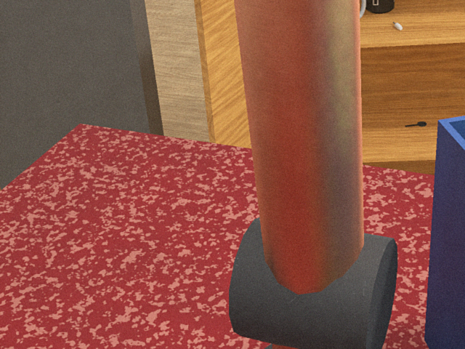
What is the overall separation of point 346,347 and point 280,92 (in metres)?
0.192

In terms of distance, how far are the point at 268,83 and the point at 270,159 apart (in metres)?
0.053

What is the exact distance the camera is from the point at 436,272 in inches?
25.31

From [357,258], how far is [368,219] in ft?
1.107

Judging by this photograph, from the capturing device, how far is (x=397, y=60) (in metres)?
2.103

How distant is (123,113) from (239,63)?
445mm

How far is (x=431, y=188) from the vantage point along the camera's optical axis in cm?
90.3

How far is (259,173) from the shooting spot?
0.497 m

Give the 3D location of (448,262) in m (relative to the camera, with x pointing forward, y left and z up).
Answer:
(0.612, -0.167, -0.068)

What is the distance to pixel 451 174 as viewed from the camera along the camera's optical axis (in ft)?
1.895

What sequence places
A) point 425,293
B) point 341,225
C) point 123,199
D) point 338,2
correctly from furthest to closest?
point 123,199 → point 425,293 → point 341,225 → point 338,2

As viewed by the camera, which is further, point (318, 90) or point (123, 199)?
point (123, 199)

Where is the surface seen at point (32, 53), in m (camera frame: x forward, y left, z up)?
(1.899, 0.479, 0.290)

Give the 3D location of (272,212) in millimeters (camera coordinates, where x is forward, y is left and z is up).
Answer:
(503, -25, -24)

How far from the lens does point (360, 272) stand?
1.723ft

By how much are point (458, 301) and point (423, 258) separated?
0.195m

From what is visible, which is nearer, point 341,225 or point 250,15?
point 250,15

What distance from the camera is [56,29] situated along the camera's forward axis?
183.1cm

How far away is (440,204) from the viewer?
60.9cm

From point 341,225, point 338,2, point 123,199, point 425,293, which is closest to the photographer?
point 338,2

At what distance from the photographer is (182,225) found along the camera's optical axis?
0.881 metres

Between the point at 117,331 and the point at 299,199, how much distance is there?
1.067ft

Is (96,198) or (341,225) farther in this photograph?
(96,198)
